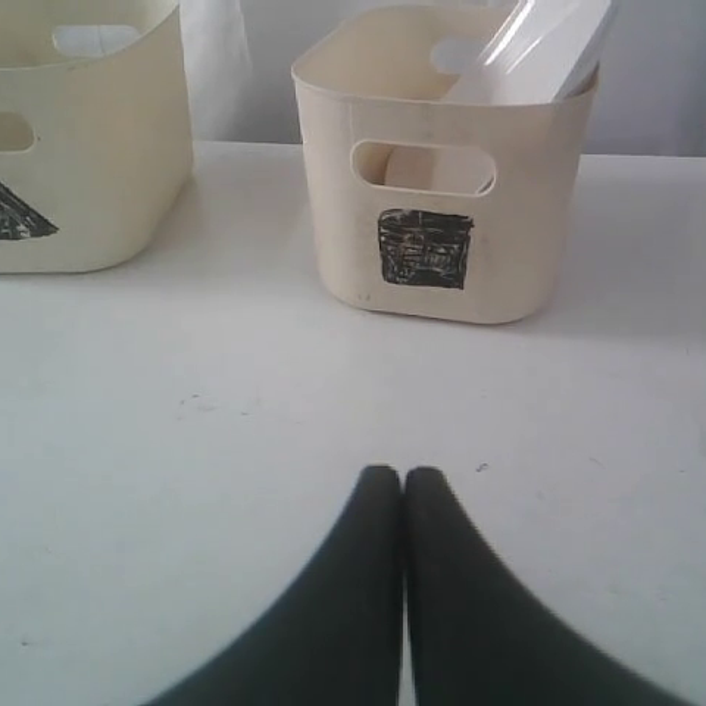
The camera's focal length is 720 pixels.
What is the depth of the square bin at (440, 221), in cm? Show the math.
Real size ≈ 15.5 cm
Edge pixels: (305, 144), (575, 176)
Apparent size = √((575 - 305)² + (176 - 144)²) = 272 px
Distance from the camera = focal length · real size / apparent size = 720 · 15.5 / 272 = 41.0 cm
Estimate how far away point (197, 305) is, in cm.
50.1
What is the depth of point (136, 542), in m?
0.330
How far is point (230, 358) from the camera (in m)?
0.451
